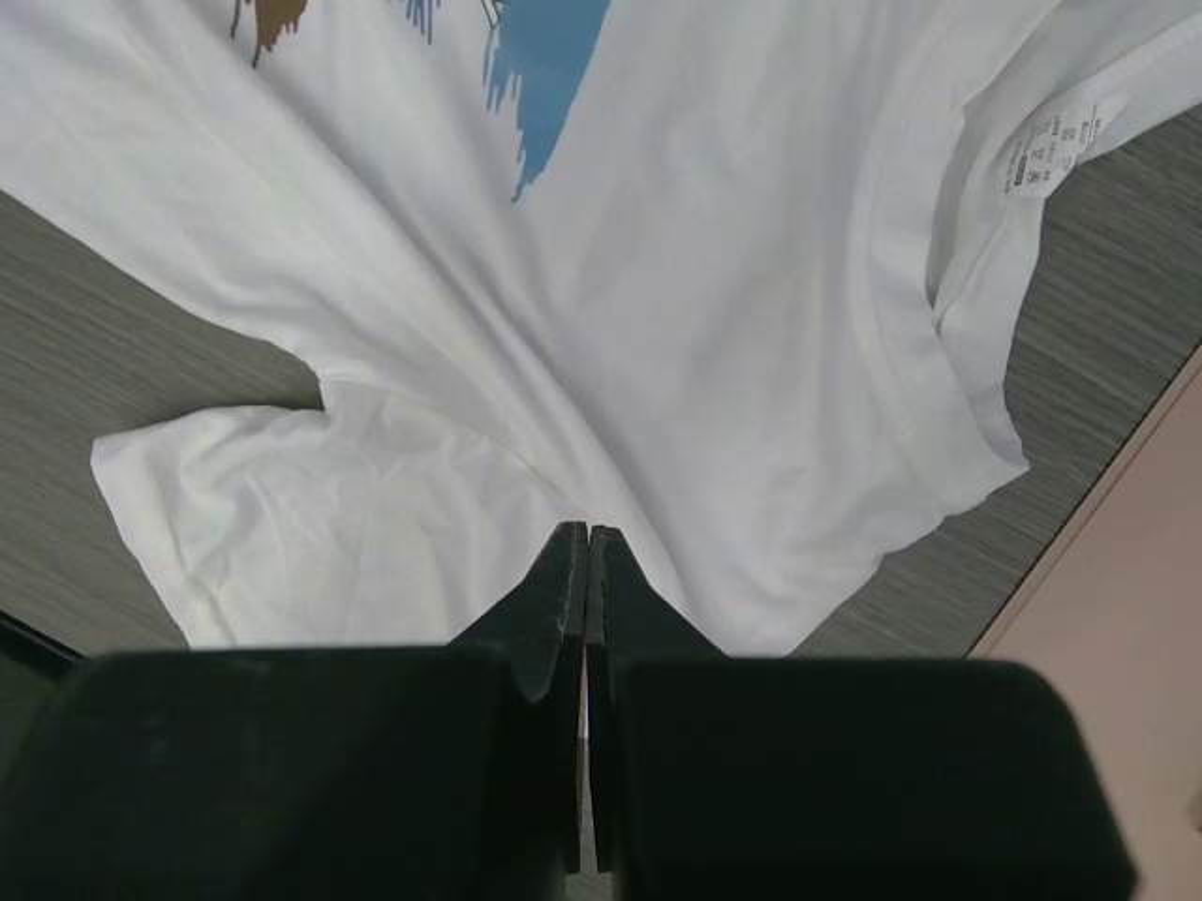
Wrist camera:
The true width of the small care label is 1.5 cm.
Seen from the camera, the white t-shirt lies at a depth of 22.8 cm.
